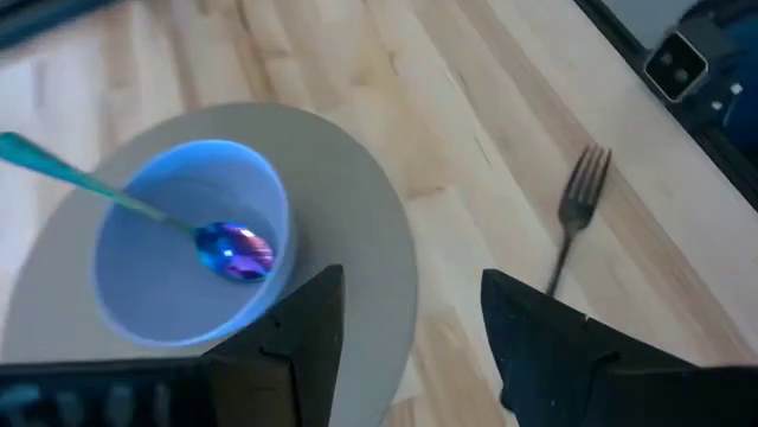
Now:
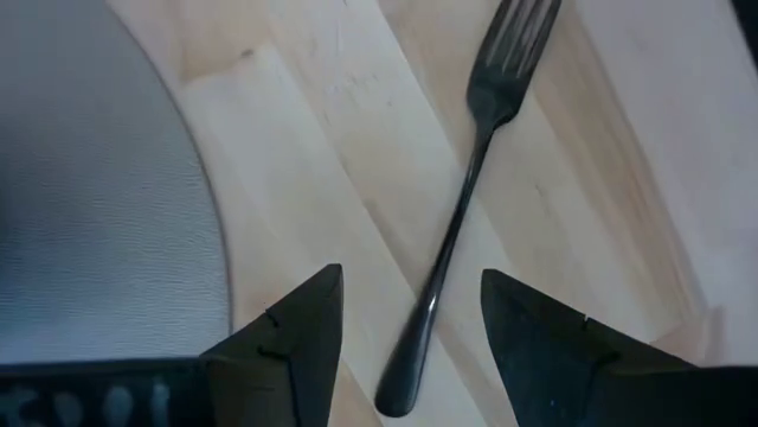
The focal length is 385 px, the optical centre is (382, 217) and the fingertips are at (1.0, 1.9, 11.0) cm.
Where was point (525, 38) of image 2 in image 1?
[590, 186]
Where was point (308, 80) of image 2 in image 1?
[470, 203]
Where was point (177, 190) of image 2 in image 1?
[396, 255]
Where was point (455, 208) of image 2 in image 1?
[553, 272]
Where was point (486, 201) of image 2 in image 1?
[573, 270]
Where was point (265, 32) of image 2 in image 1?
[449, 179]
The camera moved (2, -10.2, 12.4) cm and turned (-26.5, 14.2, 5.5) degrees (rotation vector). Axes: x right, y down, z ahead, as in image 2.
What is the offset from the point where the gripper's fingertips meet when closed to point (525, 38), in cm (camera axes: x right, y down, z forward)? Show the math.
Match in image 1: (590, 186)
Lens distortion: small
Corrected for the turn = (590, 186) rotated by (26.5, -14.2, -5.5) degrees = (488, -20)
Disparity in y = -20 - 38 = -58 px
Pixels from centre = -20 - 217 = -237 px
Depth = (focal length × move down - pixels from centre × move ahead) / disparity = (385 × (-10.2) - (-237) × 12.4) / (-58) = (-3927 - (-2938.8)) / (-58) = -988.2 / (-58) = 17.0 cm
Right of the camera = (x - centre x) × depth / focal length = (525 - 382) × 17.0 / 385 = 6.3 cm
Down from the camera = (y - centre y) × depth / focal length = (38 - 217) × 17.0 / 385 = -7.9 cm
From the fingertips = (right, down, depth) - fingertips = (6.3, -7.9, 17.0) - (1.0, 1.9, 11.0) = (5.3, -9.8, 6.0) cm
Between the fingers? no
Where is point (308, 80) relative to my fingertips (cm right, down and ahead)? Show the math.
Match in image 1: (470, 203)
Lens distortion: small
Corrected for the turn = (470, 203) rotated by (26.5, -14.2, -5.5) degrees = (365, 5)
Disparity in y = 5 - 80 = -75 px
Pixels from centre = 5 - 217 = -212 px
Depth = (focal length × move down - pixels from centre × move ahead) / disparity = (385 × (-10.2) - (-212) × 12.4) / (-75) = (-3927 - (-2628.8)) / (-75) = -1298.2 / (-75) = 17.3 cm
Right of the camera = (x - centre x) × depth / focal length = (308 - 382) × 17.3 / 385 = -3.3 cm
Down from the camera = (y - centre y) × depth / focal length = (80 - 217) × 17.3 / 385 = -6.2 cm
From the fingertips = (right, down, depth) - fingertips = (-3.3, -6.2, 17.3) - (1.0, 1.9, 11.0) = (-4.3, -8.1, 6.3) cm
Between the fingers? no
